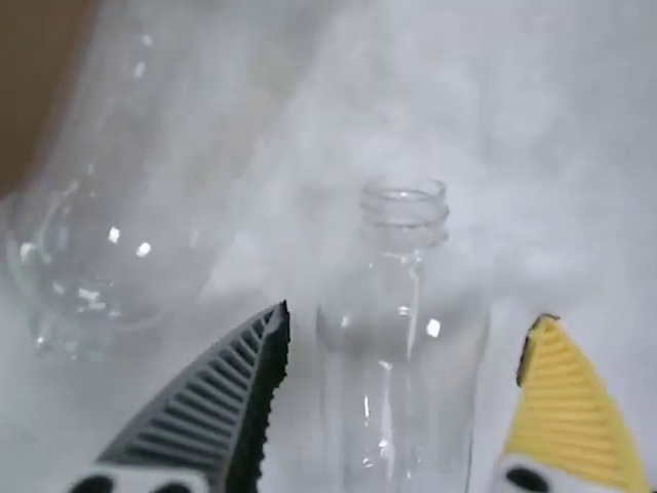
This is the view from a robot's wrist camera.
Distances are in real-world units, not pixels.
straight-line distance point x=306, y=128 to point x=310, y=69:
14 mm
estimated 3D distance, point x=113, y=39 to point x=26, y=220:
55 mm
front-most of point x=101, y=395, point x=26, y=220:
point x=26, y=220
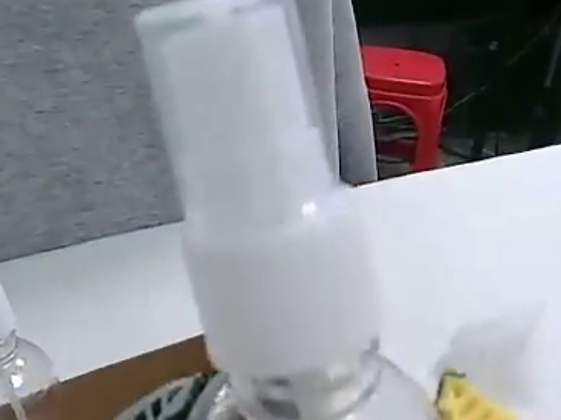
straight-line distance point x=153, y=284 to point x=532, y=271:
269 mm
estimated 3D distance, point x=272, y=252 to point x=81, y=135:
345 mm
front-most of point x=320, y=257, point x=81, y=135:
point x=320, y=257
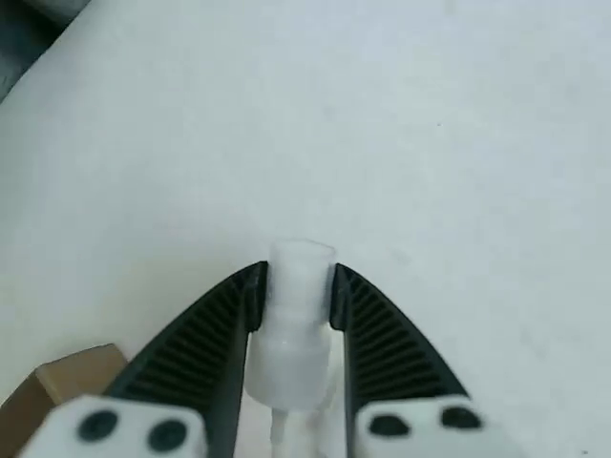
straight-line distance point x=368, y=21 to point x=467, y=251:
137 mm
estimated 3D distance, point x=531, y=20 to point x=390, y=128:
85 mm
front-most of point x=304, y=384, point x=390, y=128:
point x=304, y=384
